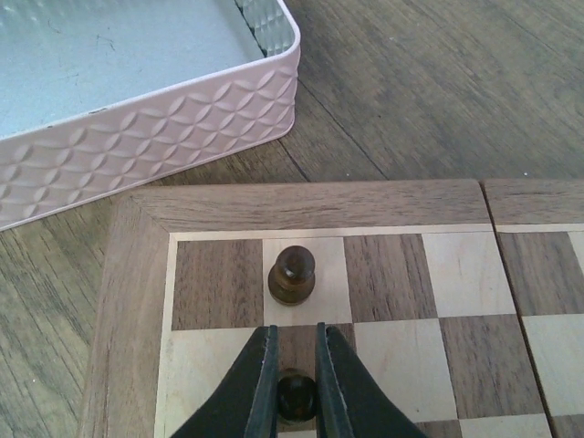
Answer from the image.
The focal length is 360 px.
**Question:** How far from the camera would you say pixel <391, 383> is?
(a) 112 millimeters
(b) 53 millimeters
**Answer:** a

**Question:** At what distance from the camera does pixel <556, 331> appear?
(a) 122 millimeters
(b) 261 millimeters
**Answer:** a

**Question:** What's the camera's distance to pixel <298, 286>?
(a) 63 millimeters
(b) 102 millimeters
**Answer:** b

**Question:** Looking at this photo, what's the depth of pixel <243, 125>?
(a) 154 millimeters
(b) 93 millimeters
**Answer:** a

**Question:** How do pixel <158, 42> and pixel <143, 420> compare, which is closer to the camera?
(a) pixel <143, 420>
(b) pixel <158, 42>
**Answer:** a

